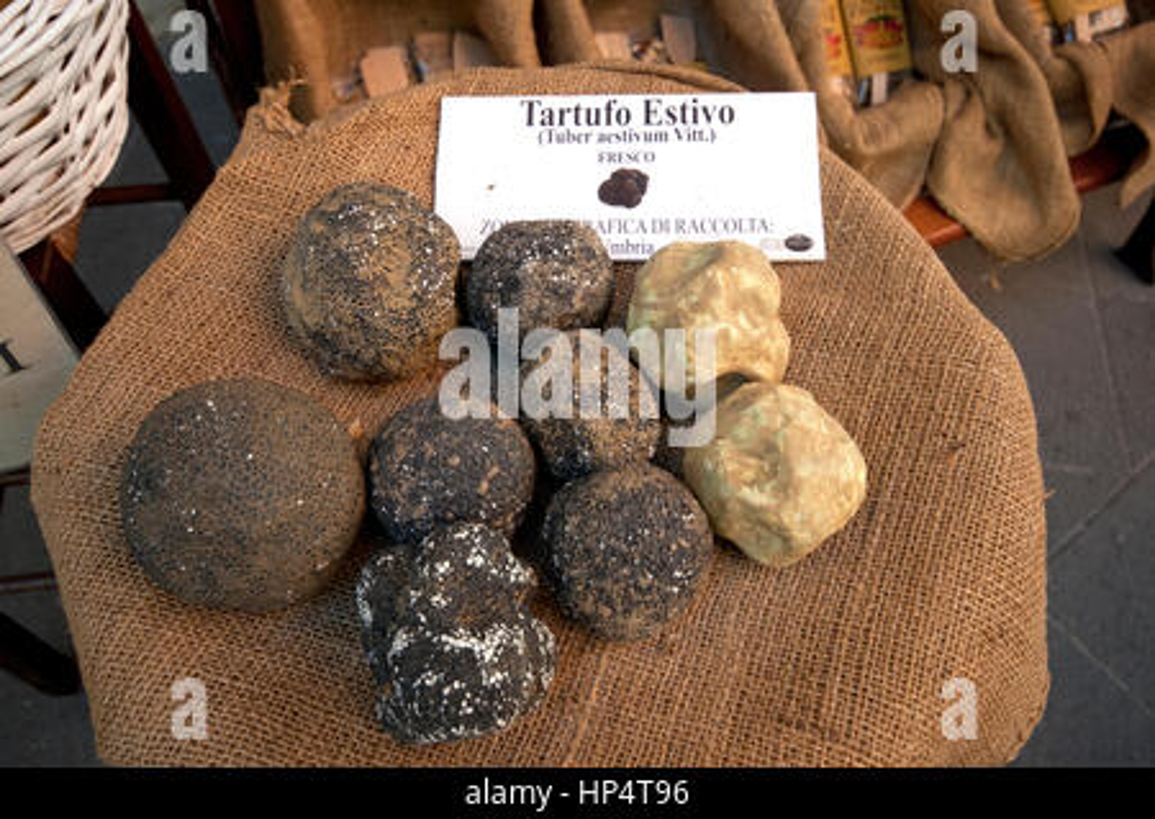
Camera-to-white sign card at pixel (635, 170) range (cm)? Round it. Spell it out. -> fifty-nine centimetres
Need depth of the truffle at pixel (239, 494) from the camera. Answer in cm. Round it. Spell it out. -> forty-seven centimetres
what depth is the cream colored truffle at pixel (776, 473) at
Answer in cm. Round it. Spell it out. -> fifty centimetres
For the log: distance between the cream colored truffle at pixel (776, 473) and the white sign card at pixel (635, 170) (cm)? Round it. Spell it out. -> sixteen centimetres
distance camera the surface at (604, 563)
Answer in cm. Round it. Spell it out. -> forty-eight centimetres
From this vantage point, how far off is the surface at (791, 653) (cm)? Round it. Spell it out. -> forty-nine centimetres
